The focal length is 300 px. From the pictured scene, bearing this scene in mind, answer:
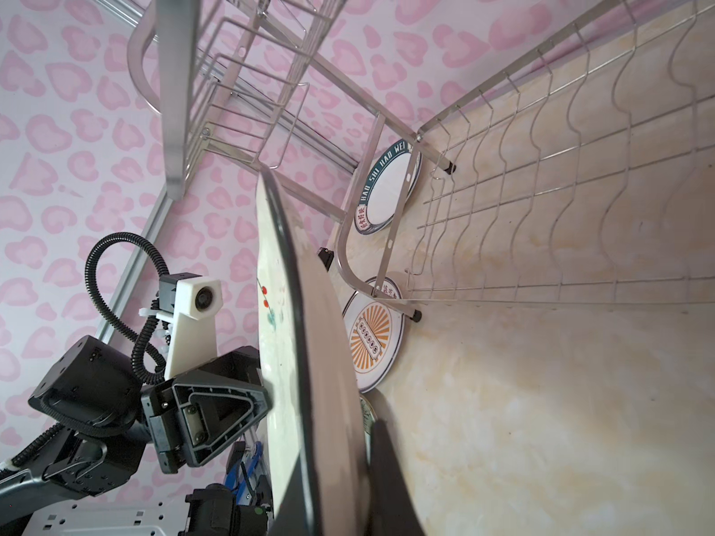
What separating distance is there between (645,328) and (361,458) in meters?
0.264

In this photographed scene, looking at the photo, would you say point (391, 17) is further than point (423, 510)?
Yes

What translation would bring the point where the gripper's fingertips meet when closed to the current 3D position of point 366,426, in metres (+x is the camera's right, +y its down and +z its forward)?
(0.017, 0.155, 0.323)

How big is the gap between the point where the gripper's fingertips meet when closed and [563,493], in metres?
0.237

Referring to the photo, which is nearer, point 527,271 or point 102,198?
point 527,271

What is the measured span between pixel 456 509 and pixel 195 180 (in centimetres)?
78.2

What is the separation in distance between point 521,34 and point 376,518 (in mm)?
528

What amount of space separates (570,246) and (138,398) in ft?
1.418

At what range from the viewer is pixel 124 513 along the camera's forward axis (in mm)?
412

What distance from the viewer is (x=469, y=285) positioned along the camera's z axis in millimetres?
373

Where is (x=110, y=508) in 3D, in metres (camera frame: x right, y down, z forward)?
(-0.358, 0.325, 0.410)

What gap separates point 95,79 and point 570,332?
933mm

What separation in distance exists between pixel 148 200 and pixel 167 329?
554mm

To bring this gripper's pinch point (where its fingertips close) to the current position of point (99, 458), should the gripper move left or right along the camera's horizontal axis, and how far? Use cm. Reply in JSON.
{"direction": "left", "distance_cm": 24.2}

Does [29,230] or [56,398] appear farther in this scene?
[29,230]

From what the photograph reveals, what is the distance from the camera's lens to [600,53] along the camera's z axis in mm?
348

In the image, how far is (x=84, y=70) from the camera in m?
0.609

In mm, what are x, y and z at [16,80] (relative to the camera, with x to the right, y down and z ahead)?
(-676, -348, 561)

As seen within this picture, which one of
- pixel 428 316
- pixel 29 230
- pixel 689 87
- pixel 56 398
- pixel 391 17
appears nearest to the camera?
pixel 56 398

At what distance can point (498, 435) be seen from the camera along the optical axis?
28.3 centimetres

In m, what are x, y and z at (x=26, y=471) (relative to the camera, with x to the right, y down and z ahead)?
(-0.343, 0.196, 0.290)

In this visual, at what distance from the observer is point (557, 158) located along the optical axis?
0.342 metres

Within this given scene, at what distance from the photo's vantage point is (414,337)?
417mm

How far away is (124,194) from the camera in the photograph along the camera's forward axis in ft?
2.149

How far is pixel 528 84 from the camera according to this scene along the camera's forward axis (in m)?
0.420

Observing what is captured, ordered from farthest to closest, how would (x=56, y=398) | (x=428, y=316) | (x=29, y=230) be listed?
(x=29, y=230) → (x=428, y=316) → (x=56, y=398)

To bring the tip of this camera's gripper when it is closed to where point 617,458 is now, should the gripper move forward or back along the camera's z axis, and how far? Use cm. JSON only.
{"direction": "forward", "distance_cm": 12.2}
